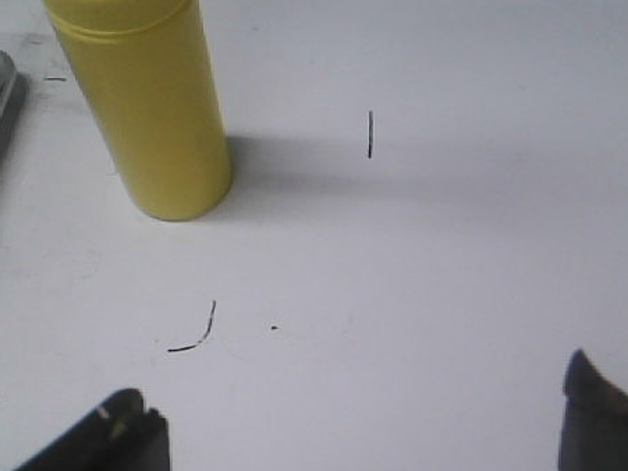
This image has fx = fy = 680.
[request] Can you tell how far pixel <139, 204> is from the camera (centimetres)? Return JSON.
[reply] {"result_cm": 40.2}
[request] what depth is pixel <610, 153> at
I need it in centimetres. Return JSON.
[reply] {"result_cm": 43.3}
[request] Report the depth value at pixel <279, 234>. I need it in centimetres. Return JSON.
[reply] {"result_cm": 40.4}
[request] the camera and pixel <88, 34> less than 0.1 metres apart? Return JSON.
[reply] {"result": false}
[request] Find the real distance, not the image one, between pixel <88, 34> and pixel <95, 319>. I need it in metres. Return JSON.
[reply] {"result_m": 0.159}
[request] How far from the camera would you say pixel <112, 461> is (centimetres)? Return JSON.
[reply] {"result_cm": 9.4}
